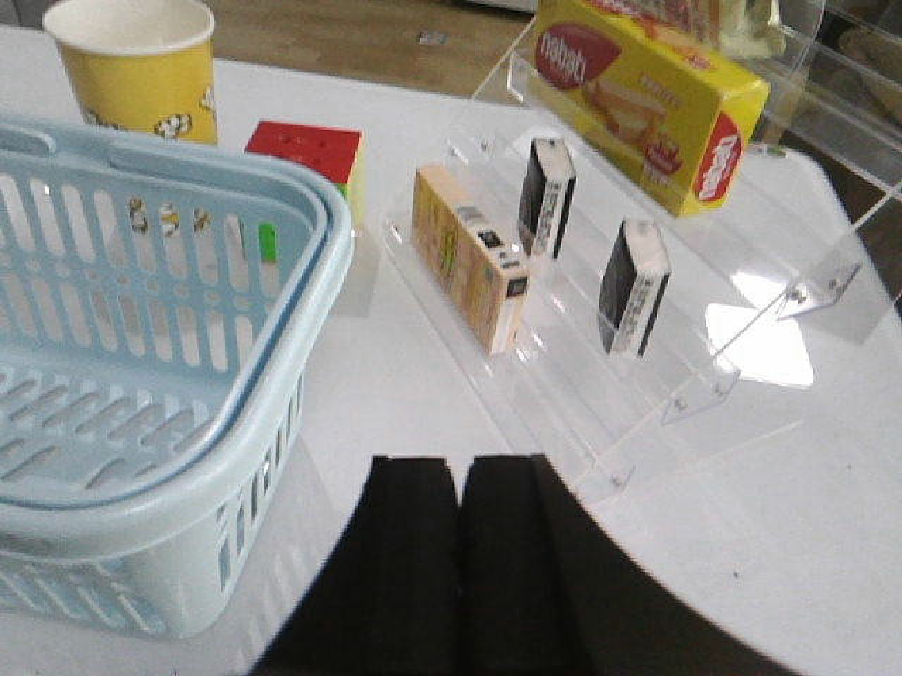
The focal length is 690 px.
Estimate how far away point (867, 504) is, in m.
0.482
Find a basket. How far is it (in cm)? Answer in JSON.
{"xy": [174, 271], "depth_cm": 42.4}
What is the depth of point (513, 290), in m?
0.494
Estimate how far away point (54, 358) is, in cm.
48.2
